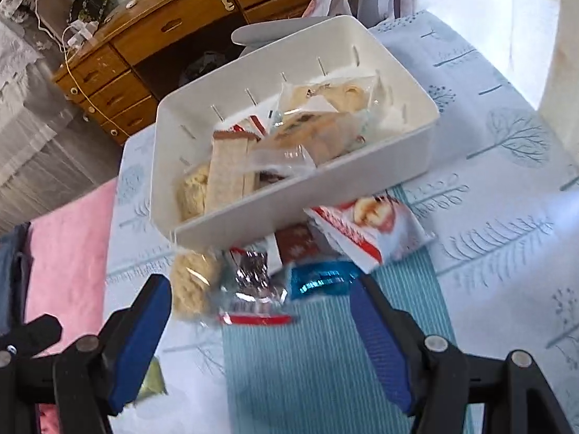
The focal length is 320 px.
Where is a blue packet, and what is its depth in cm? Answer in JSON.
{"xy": [320, 277], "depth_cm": 30.5}
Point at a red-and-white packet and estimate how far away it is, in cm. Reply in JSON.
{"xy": [370, 227], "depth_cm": 24.8}
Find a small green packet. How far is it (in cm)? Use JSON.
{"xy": [152, 381], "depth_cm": 32.5}
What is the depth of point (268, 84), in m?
0.477
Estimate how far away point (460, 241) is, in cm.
27.6
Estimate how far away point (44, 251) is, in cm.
81.0
